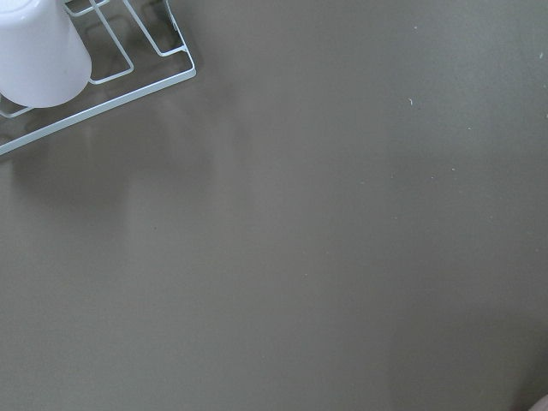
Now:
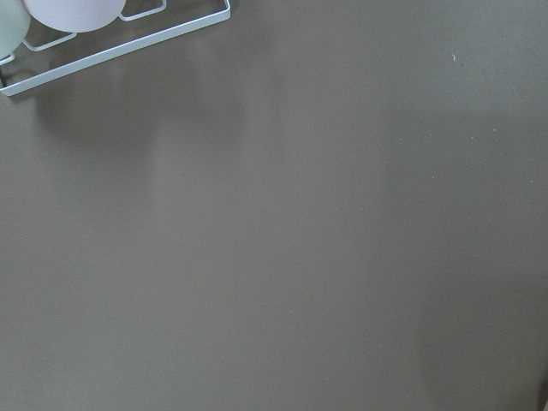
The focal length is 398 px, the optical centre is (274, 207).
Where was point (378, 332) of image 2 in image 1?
[349, 372]
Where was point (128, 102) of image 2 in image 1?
[101, 161]
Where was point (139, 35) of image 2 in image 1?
[109, 97]
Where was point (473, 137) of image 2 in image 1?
[432, 177]
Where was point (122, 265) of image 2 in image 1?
[99, 318]
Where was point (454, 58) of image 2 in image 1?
[411, 102]
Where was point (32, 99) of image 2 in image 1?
[10, 163]
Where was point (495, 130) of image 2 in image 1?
[454, 169]
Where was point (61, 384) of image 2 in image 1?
out of view
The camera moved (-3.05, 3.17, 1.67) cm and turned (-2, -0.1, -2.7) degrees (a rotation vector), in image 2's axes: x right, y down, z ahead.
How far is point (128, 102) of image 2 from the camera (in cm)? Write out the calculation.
In image 1: (101, 161)
Lens distortion: small
Corrected for the turn = (101, 161) rotated by (2, 0.1, 2.7) degrees = (104, 139)
Parallax in y = 139 - 102 = 37 px
Pixels from centre = 139 - 207 = -68 px
Depth = (focal length * move down - pixels from centre * move ahead) / parallax = (398 * 3.17 - (-68) * 1.67) / 37 = (1261.66 - (-113.56)) / 37 = 1375.22 / 37 = 37.2 cm
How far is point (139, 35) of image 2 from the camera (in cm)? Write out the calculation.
In image 1: (109, 97)
Lens distortion: small
Corrected for the turn = (109, 97) rotated by (2, 0.1, 2.7) degrees = (114, 74)
Parallax in y = 74 - 35 = 39 px
Pixels from centre = 74 - 207 = -133 px
Depth = (focal length * move down - pixels from centre * move ahead) / parallax = (398 * 3.17 - (-133) * 1.67) / 39 = (1261.66 - (-222.11)) / 39 = 1483.77 / 39 = 38.0 cm
